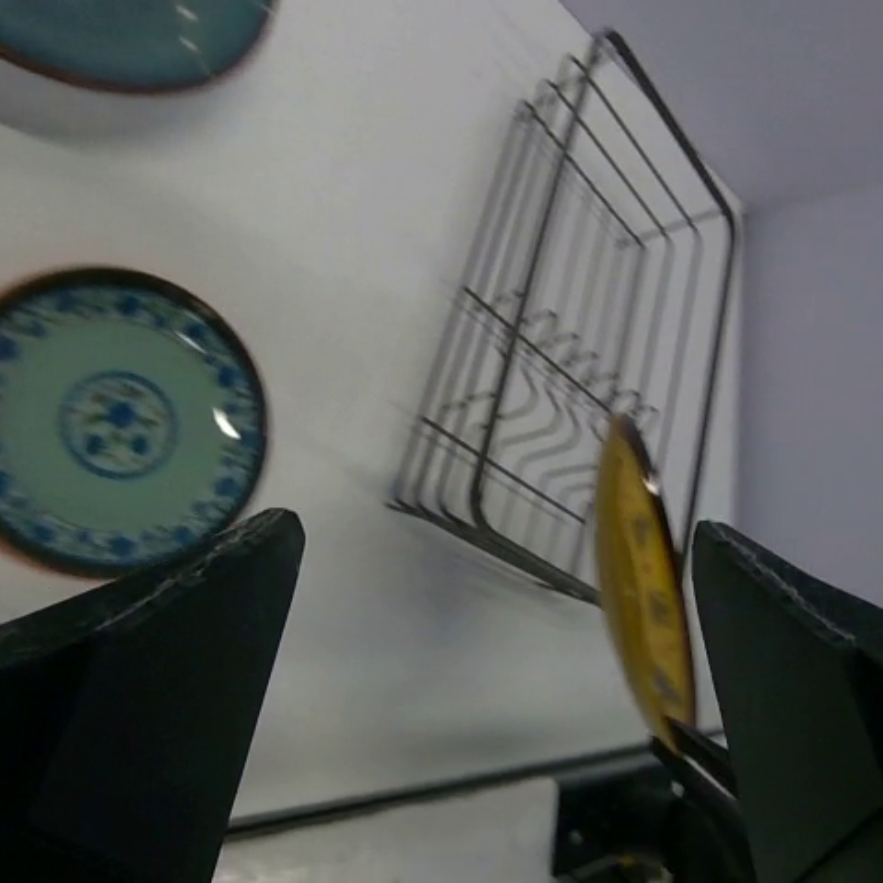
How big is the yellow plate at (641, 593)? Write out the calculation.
Real span ≈ 13.8 cm
Edge pixels: (616, 416), (662, 742)
Span in the image = sqrt((662 - 616)^2 + (742 - 416)^2) = 329 px
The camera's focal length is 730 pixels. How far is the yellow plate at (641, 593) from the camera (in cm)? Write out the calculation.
Distance = focal length * real span / span in the image = 730 * 13.8 / 329 = 30.6 cm
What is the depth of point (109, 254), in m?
0.361
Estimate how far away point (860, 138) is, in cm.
84.4
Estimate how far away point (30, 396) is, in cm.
32.5
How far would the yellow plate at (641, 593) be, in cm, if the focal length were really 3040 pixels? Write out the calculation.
Distance = focal length * real span / span in the image = 3040 * 13.8 / 329 = 127.5 cm
